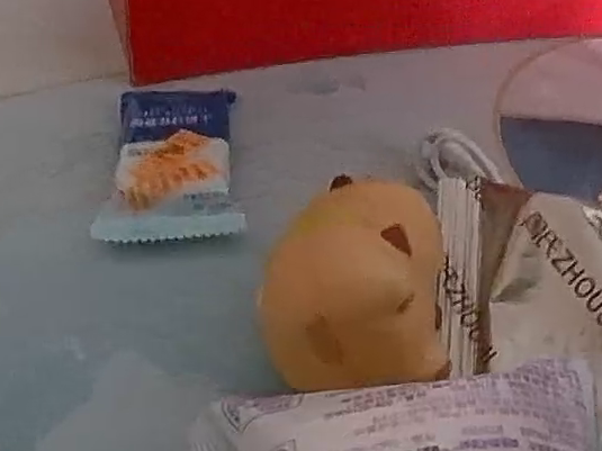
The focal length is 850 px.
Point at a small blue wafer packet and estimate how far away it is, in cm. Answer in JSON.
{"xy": [169, 195], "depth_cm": 26.4}
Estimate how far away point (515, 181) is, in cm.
31.4
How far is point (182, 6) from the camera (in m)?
0.315
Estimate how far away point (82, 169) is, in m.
0.290
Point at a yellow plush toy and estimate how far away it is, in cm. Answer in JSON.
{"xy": [357, 265], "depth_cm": 19.9}
